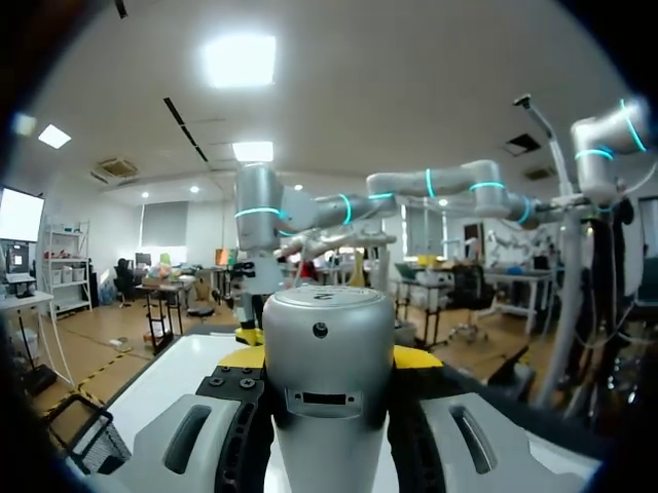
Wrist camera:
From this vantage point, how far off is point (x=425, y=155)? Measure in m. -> 3.10
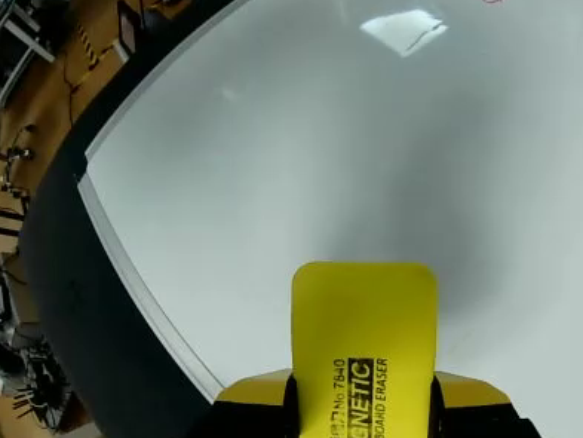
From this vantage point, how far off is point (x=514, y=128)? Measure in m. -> 0.16
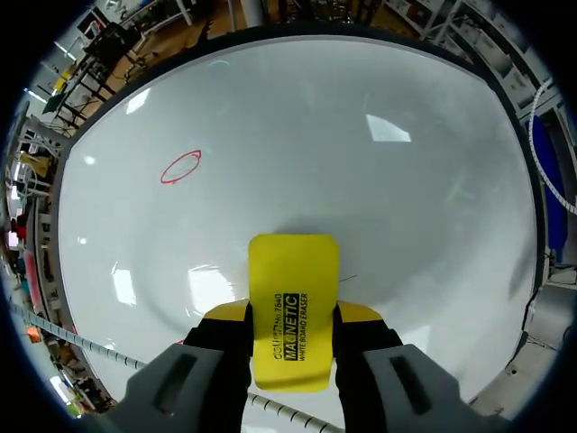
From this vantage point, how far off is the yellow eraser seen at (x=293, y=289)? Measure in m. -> 0.09
